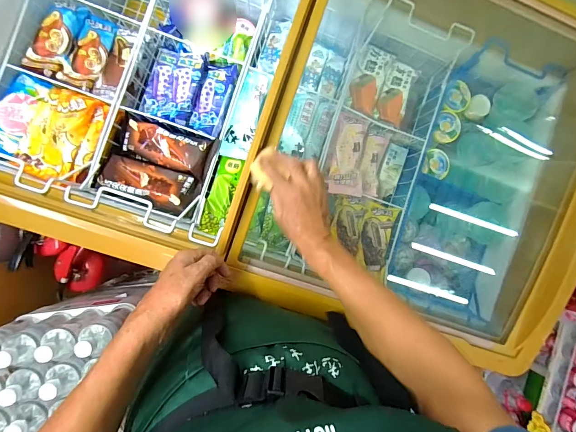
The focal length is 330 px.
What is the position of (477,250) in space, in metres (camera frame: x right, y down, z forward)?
(0.444, 0.080, 0.744)

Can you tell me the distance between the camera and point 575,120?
0.600 meters

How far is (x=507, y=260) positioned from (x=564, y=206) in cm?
15.7

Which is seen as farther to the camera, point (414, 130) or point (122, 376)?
point (414, 130)

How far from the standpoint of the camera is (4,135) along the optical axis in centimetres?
67.3

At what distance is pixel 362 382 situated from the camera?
0.354 meters

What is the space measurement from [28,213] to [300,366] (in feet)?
1.722

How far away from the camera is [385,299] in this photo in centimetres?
41.0

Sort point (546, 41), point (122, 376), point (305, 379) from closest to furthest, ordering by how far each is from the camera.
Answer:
point (305, 379)
point (122, 376)
point (546, 41)

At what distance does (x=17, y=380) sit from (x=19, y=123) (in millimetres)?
494

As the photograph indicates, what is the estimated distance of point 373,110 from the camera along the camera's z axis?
73.7cm

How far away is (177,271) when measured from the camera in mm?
438

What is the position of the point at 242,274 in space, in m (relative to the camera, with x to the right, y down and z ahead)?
(-0.077, 0.100, 0.569)

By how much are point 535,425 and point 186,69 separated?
4.725 ft

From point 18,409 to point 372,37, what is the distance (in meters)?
1.039

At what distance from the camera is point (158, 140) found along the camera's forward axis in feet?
2.266

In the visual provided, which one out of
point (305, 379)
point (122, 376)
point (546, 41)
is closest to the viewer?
point (305, 379)

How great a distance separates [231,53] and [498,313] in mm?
795

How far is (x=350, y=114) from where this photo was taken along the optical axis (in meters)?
0.726

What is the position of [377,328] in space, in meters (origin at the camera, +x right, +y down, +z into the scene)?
(0.111, 0.139, 0.399)

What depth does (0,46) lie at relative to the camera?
645 millimetres

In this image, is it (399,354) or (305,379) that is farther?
(399,354)

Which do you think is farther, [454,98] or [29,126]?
[454,98]
